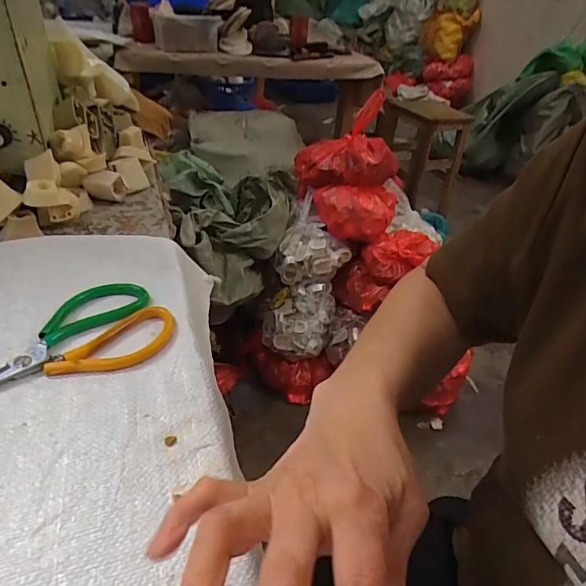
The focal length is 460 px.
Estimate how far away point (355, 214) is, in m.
1.186
